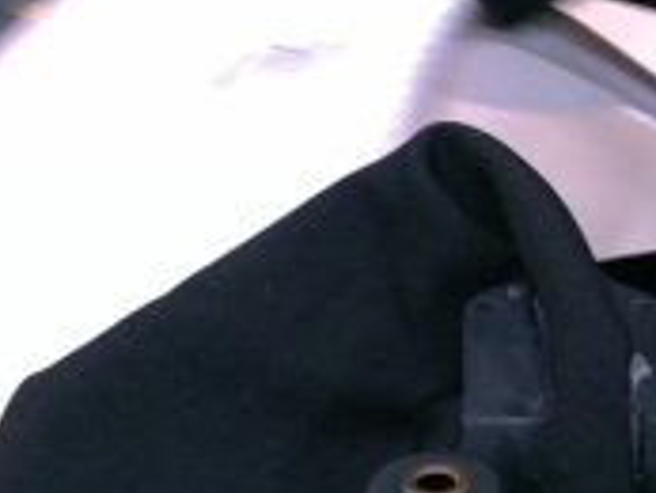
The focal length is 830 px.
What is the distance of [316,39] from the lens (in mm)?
510

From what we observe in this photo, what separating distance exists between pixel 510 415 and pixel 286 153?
15.16 inches

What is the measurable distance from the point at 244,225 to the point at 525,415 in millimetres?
357

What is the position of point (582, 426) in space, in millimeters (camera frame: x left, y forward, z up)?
(-25, 78, -18)

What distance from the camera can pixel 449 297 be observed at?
0.435ft

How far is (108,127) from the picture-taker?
19.09 inches

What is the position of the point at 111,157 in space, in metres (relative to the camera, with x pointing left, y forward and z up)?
(0.111, 0.472, 0.046)

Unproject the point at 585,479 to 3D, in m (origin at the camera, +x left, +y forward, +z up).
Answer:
(-0.024, 0.074, -0.022)

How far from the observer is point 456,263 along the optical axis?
135mm

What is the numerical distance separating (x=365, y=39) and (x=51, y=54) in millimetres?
184

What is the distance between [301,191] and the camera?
441 mm

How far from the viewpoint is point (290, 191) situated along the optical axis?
0.44 meters

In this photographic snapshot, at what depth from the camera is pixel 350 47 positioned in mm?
504

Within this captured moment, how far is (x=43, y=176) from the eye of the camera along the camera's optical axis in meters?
0.47

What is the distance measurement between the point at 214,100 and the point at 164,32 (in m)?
0.07

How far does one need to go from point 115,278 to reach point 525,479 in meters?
0.36

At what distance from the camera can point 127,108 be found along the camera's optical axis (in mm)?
492
